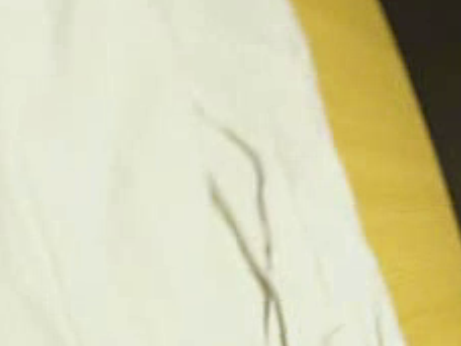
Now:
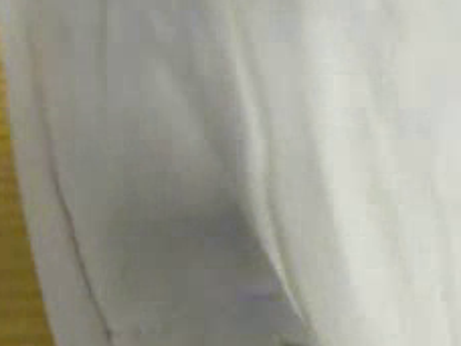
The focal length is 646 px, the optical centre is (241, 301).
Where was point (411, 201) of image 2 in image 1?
[144, 285]
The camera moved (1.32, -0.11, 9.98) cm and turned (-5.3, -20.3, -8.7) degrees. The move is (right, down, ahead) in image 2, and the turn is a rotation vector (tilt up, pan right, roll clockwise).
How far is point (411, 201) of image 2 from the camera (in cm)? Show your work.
Match in image 1: (144, 285)
Lens distortion: too large to triangulate
Estimated depth ≈ 16.4 cm
